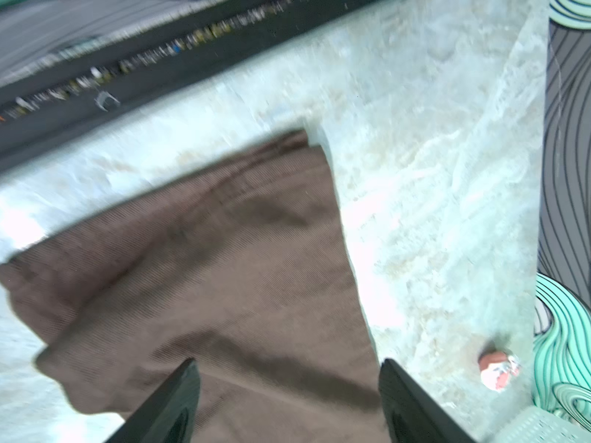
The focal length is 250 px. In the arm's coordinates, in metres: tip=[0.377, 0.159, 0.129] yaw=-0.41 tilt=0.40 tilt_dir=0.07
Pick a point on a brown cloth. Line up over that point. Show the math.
Brown cloth: pixel (209, 271)
Going straight down, the gripper lands at: (235, 253)
Error right in the image ≈ -0.021 m
Error up in the image ≈ -0.010 m
Image right, in the arm's axes = (cos(yaw), sin(yaw)) = (cos(-0.41), sin(-0.41)) = (0.917, -0.399)
Image up, in the arm's axes = (-sin(yaw), cos(yaw)) = (0.399, 0.917)
Move = error right * image right + error up * image up = -0.021 * (0.917, -0.399) + (-0.010) * (0.399, 0.917) = (-0.023, -0.001) m
New position = tip + move = (0.377, 0.159) + (-0.023, -0.001) = (0.354, 0.158) m
Length of the move = sqrt((-0.023)^2 + (-0.001)^2) = 0.023 m
Already lined up (within 0.02 m)? 0.023 >= 0.02, so no
